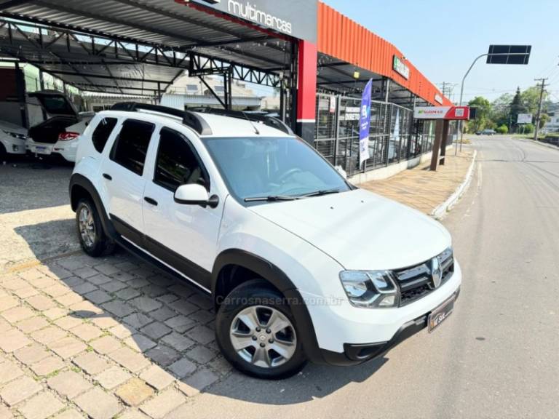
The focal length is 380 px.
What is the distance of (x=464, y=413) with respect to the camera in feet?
8.43

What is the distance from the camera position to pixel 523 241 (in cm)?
662

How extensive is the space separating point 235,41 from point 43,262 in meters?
7.80

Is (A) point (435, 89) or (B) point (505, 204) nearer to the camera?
(B) point (505, 204)

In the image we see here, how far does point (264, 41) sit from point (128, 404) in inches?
369

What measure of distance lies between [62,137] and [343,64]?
28.3ft

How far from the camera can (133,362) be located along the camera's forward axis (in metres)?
2.92

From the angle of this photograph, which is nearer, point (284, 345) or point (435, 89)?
point (284, 345)

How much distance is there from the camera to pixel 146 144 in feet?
12.5

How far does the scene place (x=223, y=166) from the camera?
3.19 metres

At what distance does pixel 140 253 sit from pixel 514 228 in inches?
277

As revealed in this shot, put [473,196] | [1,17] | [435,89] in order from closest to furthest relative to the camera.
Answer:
1. [1,17]
2. [473,196]
3. [435,89]

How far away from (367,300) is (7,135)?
12.5 m

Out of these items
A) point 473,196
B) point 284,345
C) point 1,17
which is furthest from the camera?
point 473,196

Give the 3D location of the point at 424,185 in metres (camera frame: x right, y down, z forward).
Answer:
(4.65, -0.76, 12.28)

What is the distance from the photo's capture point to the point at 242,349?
2.85 metres

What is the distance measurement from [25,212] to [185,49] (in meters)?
7.77

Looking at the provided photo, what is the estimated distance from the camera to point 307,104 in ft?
28.5

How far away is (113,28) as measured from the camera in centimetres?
980

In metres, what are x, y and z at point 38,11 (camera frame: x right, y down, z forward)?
(-5.33, -4.39, 8.50)

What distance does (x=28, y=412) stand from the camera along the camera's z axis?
239cm

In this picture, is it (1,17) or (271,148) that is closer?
(271,148)

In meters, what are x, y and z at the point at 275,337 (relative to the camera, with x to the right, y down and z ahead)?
(-0.03, 0.91, 2.71)
